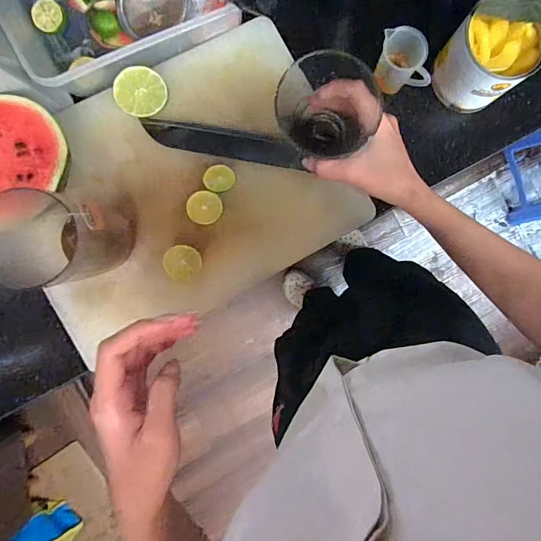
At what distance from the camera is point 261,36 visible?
47.5 cm

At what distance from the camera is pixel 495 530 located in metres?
0.168

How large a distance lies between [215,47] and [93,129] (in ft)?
0.588

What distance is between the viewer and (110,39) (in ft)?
1.662

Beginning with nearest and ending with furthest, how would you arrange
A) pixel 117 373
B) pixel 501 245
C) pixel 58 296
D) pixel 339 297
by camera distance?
pixel 117 373 < pixel 501 245 < pixel 58 296 < pixel 339 297

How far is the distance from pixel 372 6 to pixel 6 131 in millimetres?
464

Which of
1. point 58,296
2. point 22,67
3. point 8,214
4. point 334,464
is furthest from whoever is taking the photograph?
point 58,296

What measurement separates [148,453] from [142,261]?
268 mm

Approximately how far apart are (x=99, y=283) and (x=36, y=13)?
334mm

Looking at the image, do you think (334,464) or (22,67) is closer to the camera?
(334,464)

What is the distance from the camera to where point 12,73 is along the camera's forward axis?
44.5 centimetres

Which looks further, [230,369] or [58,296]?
[230,369]

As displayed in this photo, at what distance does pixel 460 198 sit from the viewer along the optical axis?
129.3 centimetres

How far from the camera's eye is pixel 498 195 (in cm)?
128.2

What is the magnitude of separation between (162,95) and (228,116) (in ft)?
0.259

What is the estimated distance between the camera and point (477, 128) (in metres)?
0.781

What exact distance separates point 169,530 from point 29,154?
376 mm

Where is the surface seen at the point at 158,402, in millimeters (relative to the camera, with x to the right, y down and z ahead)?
(-73, 89, 306)

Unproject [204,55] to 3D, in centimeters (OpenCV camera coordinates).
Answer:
(-8.0, -27.5, 49.1)

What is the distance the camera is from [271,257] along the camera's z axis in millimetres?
522

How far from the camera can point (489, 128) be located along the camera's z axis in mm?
794

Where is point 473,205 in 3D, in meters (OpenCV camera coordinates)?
(0.736, -0.237, 1.296)

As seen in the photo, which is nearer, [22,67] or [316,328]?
[22,67]
